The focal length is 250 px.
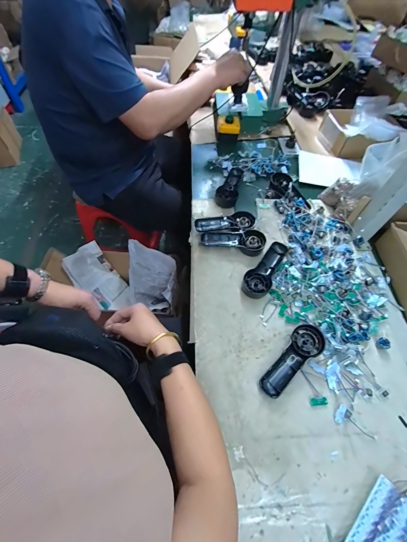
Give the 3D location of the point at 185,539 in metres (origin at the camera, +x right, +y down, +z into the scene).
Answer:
(-0.017, 0.258, 0.241)

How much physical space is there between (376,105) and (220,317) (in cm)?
91.8

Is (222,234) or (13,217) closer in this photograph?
(222,234)

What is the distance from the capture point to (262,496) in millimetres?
369

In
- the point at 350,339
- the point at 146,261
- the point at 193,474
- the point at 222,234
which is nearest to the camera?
the point at 193,474

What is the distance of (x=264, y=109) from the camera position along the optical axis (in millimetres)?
885

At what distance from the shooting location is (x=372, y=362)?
478 millimetres

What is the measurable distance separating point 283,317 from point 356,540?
0.326 metres

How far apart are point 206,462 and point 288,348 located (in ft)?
0.771

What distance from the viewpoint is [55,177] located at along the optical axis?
174.7 cm

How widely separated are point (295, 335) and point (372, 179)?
420 mm

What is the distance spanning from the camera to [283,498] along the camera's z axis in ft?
1.211

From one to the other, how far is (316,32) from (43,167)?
1.979 metres

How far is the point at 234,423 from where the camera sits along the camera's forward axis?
1.356ft

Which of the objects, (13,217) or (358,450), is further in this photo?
(13,217)

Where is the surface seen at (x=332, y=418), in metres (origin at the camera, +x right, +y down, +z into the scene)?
(0.218, 0.249, 0.425)

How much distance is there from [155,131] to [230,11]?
153.5cm

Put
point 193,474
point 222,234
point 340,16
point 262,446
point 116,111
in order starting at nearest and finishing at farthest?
1. point 193,474
2. point 262,446
3. point 222,234
4. point 116,111
5. point 340,16

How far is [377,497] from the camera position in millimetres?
365

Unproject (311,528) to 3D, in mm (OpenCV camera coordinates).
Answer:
(151, 360, 352)

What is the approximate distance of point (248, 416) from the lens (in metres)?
0.420

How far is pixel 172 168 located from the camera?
1219mm

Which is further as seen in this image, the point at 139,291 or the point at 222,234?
the point at 139,291
